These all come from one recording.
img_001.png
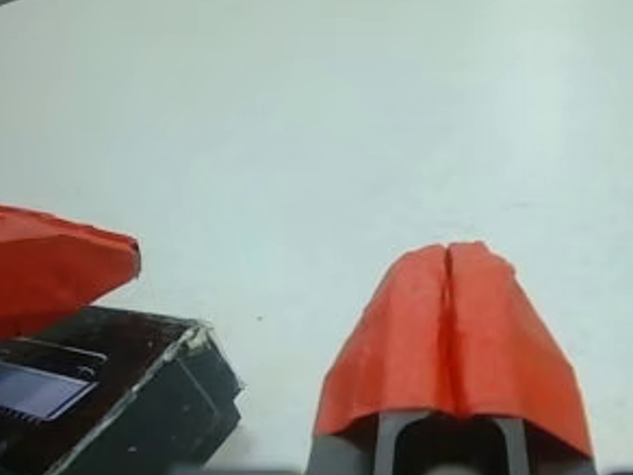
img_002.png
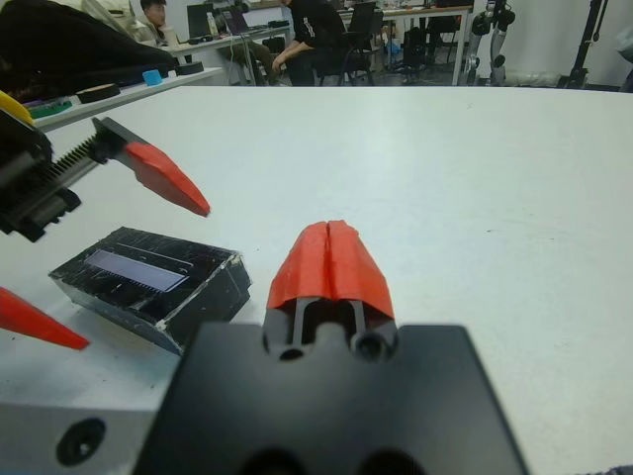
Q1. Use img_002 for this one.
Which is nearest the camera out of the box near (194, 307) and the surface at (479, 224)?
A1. The box near (194, 307)

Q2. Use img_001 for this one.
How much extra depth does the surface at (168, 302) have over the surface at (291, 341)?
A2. ~4 centimeters

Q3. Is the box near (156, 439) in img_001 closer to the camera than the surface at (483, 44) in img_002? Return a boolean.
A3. True

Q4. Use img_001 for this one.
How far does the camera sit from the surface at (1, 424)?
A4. ~16 centimeters

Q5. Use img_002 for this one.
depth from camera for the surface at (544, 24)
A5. ~230 centimeters

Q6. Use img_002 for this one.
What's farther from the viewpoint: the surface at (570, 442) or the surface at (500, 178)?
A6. The surface at (500, 178)

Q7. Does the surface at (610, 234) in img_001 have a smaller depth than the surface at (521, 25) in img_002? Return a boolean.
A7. True

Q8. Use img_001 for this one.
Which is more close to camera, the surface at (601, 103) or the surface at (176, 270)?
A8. The surface at (176, 270)

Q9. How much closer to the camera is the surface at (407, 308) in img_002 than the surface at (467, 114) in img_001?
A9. 19 centimeters

